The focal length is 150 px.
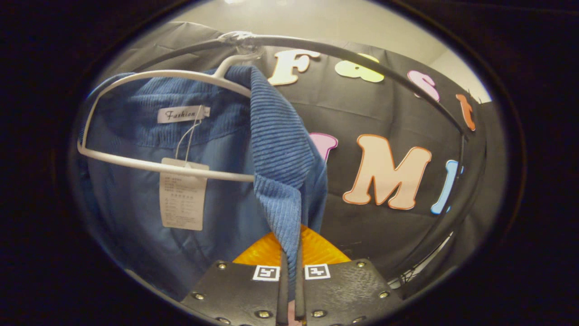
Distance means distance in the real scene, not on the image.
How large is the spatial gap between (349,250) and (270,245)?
0.65m

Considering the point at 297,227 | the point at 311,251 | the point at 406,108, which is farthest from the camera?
the point at 406,108

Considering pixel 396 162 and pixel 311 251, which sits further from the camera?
pixel 396 162

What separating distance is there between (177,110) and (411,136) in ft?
2.26

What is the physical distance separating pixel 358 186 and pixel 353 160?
11.7cm

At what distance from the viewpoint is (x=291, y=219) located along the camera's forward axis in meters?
0.12

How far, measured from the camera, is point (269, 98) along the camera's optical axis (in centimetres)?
11.3

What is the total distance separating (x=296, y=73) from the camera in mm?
587

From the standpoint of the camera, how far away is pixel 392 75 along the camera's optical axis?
42.7 cm

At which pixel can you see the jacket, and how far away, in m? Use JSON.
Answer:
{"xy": [280, 154], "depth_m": 0.119}

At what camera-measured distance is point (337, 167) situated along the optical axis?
546 mm

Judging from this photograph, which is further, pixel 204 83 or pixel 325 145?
pixel 325 145

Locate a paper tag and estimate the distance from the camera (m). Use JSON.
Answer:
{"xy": [183, 194], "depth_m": 0.105}

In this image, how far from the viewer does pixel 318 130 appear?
558mm

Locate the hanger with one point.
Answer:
(153, 164)

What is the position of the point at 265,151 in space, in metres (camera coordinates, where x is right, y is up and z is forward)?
(-0.020, 0.014, 0.114)

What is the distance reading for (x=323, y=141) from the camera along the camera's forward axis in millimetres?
551

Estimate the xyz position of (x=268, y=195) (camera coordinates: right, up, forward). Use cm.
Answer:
(-1.8, -2.7, 11.5)

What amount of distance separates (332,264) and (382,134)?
1.863ft

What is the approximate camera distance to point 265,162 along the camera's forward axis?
0.11 metres
